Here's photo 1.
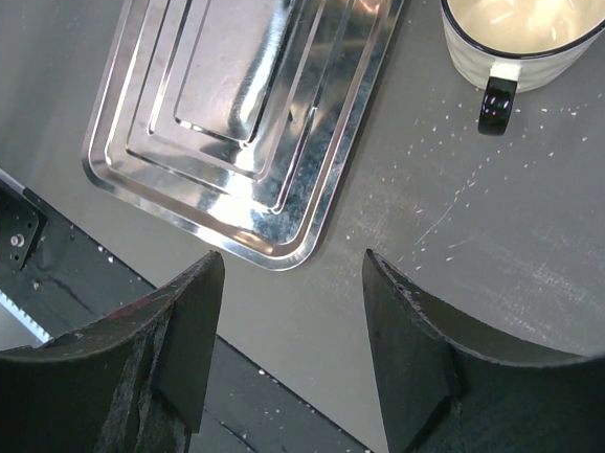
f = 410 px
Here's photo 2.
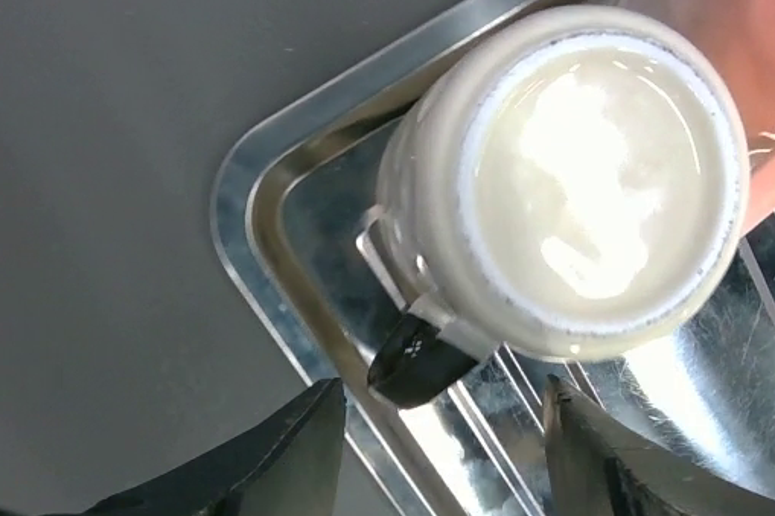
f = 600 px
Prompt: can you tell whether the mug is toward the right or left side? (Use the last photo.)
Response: Right

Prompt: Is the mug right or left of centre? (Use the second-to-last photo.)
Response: Right

